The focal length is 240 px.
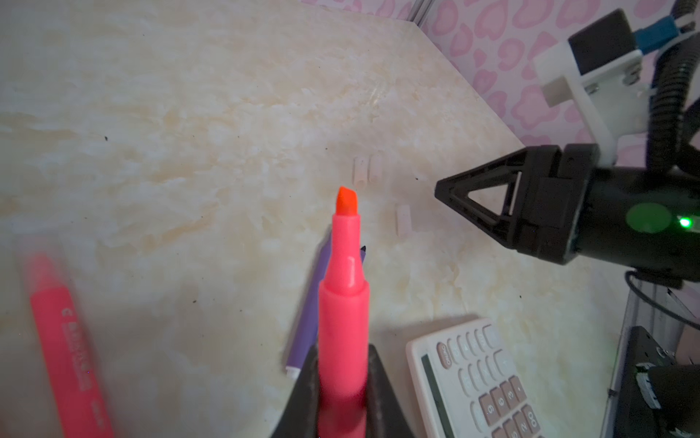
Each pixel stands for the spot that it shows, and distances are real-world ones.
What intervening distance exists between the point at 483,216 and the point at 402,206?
0.363 feet

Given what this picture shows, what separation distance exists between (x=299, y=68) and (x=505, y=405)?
42.8cm

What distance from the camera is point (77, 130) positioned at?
19.7cm

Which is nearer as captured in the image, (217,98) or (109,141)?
(109,141)

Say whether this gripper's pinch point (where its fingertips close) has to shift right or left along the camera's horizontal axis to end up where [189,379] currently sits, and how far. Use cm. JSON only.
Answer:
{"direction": "left", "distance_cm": 9.4}

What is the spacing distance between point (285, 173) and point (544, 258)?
8.71 inches

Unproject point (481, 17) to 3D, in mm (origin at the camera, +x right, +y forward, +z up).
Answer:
(335, 583, 448)

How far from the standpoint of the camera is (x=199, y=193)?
0.692 feet

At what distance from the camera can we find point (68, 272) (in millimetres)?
155

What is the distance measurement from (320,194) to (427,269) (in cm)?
13.9

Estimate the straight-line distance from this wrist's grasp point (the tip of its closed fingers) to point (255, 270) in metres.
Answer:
0.126

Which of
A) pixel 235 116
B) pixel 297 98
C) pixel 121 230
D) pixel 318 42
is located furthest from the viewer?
pixel 318 42

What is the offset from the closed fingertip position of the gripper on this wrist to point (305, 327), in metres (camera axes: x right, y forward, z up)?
(-0.026, 0.089, -0.025)

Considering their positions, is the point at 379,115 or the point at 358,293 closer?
the point at 358,293

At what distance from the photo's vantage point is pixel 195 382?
0.153 metres

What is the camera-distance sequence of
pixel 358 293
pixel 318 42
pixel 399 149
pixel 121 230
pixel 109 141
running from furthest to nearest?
pixel 318 42 > pixel 399 149 > pixel 109 141 > pixel 121 230 > pixel 358 293

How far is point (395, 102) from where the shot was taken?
41.2cm

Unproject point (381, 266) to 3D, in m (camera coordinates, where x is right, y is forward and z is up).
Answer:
(0.040, 0.247, -0.045)

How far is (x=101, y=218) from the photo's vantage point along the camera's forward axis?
0.574ft

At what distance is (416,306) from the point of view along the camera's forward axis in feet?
0.793

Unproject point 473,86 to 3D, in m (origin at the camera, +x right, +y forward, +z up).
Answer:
(0.346, 0.638, 0.321)

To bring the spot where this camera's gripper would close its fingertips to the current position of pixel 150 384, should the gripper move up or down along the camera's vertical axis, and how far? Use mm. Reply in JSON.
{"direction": "down", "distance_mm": 41}

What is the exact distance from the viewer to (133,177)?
0.197m

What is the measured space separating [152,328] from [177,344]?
0.72 inches

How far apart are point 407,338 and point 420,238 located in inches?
4.27

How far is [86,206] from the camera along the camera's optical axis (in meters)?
0.175

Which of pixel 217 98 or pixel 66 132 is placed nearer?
pixel 66 132
